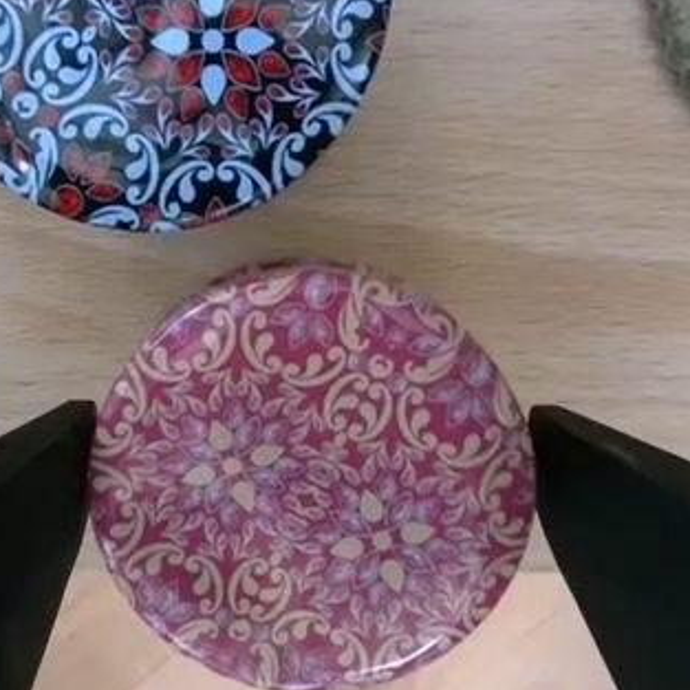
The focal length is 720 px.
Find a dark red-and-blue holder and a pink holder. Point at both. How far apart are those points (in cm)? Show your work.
Dark red-and-blue holder: at (144, 40), depth ≈ 8.5 cm
Pink holder: at (311, 472), depth ≈ 9.2 cm
Offset in the image plane ≈ 5.7 cm
Depth offset = 9.2 - 8.5 = 0.7 cm
Straight-line distance = √(offset in the image plane² + depth offset²) = √(5.7² + 0.7²) = 5.7 cm
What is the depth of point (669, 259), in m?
0.130
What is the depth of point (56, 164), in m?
0.088
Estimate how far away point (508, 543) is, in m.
0.091
